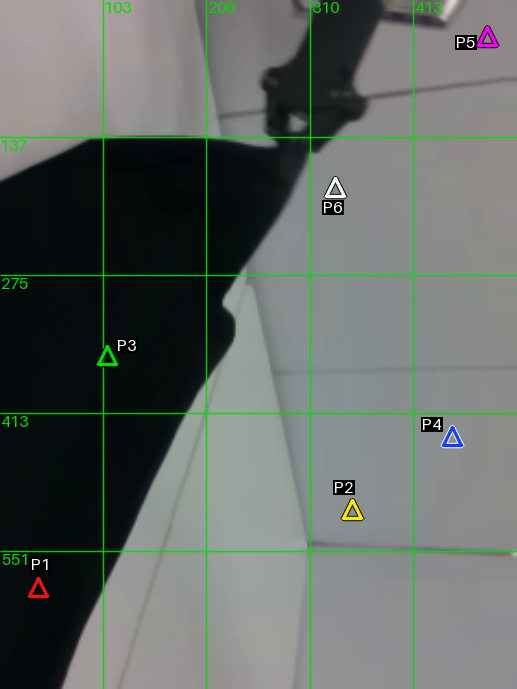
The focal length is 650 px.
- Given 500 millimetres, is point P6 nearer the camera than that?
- no
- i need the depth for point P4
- 1020 millimetres
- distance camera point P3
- 443 millimetres
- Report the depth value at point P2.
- 1167 millimetres
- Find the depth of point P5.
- 687 millimetres
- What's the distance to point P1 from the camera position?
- 357 millimetres
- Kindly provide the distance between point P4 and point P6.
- 445 millimetres
